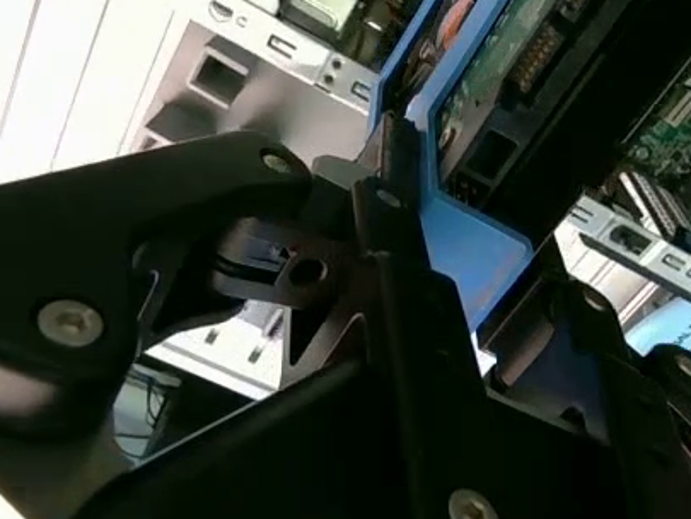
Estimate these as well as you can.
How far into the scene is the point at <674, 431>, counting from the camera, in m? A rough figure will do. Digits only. 0.09
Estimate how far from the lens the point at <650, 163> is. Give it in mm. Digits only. 440
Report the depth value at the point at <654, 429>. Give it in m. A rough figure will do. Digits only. 0.09
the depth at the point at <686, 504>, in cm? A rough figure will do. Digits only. 8
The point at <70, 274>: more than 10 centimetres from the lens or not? No
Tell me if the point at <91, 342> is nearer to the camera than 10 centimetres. Yes
